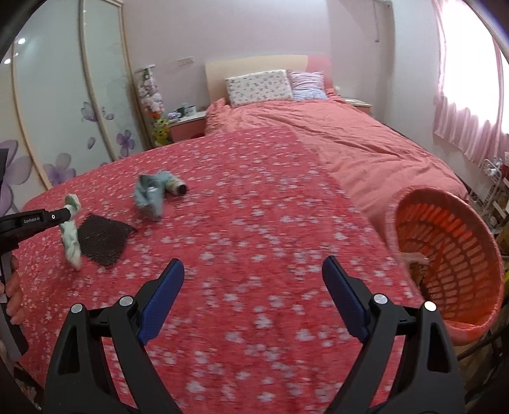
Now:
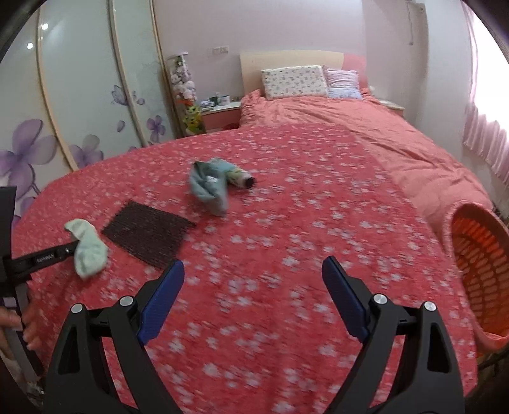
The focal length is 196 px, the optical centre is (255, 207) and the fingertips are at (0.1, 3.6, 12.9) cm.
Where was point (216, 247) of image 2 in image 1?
[150, 247]
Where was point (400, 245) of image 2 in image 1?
[323, 236]
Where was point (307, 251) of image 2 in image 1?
[222, 247]
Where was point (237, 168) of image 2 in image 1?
[174, 177]
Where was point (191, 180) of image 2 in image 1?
[135, 191]
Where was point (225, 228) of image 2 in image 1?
[158, 231]
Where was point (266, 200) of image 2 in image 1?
[195, 204]
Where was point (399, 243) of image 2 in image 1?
[323, 235]
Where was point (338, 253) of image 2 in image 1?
[253, 247]
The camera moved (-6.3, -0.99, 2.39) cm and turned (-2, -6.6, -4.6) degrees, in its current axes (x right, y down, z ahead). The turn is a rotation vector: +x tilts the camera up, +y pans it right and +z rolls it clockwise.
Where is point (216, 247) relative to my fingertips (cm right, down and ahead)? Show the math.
In image 1: (150, 247)
Lens distortion: too large to triangulate
Estimated depth ≈ 19.7 cm
Right of the camera = (x − centre x) × depth / focal length = (216 − 255) × 19.7 / 196 = -3.9 cm
Down from the camera = (y − centre y) × depth / focal length = (247 − 207) × 19.7 / 196 = 4.0 cm
From the fingertips = (right, down, depth) − fingertips = (-3.9, 4.0, 19.7) − (0.1, 3.6, 12.9) = (-4.0, 0.4, 6.8) cm
Between the fingers? no
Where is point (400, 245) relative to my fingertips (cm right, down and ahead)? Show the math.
In image 1: (323, 236)
Lens distortion: too large to triangulate
Estimated depth ≈ 16.6 cm
Right of the camera ≈ 15.5 cm
Down from the camera ≈ 4.1 cm
From the fingertips = (right, down, depth) − fingertips = (15.5, 4.1, 16.6) − (0.1, 3.6, 12.9) = (15.4, 0.5, 3.7) cm
Between the fingers? no
